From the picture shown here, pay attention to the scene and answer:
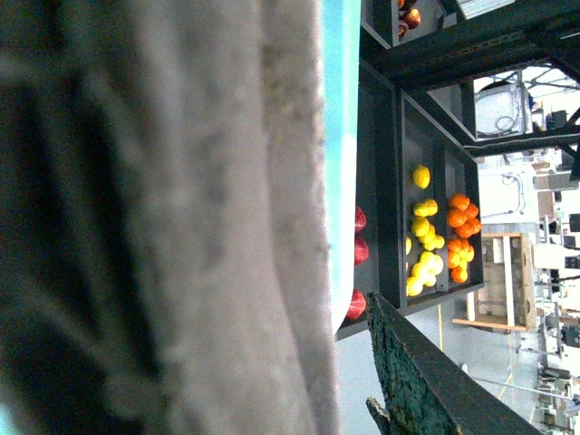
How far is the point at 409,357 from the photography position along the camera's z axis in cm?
7.3

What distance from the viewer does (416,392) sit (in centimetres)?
6.8

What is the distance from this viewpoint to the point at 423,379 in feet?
0.218

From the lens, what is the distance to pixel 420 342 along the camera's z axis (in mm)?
76

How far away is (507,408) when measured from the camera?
0.060 metres
